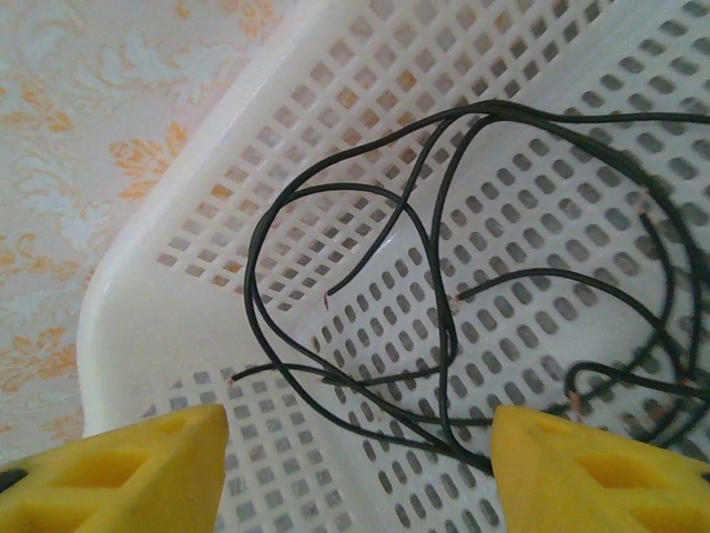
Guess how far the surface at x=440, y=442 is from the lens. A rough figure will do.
about 7 inches

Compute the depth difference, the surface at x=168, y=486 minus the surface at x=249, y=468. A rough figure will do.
about -5 inches

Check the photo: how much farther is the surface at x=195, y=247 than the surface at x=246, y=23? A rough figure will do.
about 2 inches

